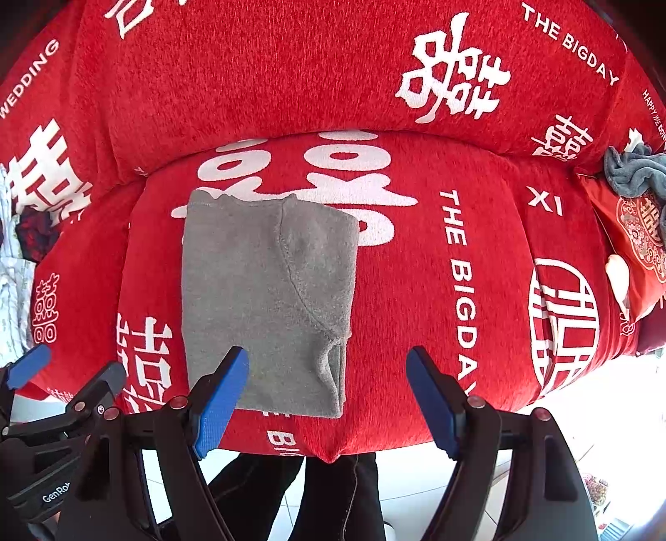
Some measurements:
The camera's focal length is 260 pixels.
The estimated depth of the spot at (282, 144) from the camera is 39.7cm.
The camera is separated from the spot at (214, 243) by 30.5cm.
From the camera, the spot at (498, 398) is more distant than the spot at (440, 411) by 22.5cm.
The camera's distance to the spot at (423, 274) comes out to 33.3cm.
The distance between the lens and the spot at (323, 189) is 36.6cm.
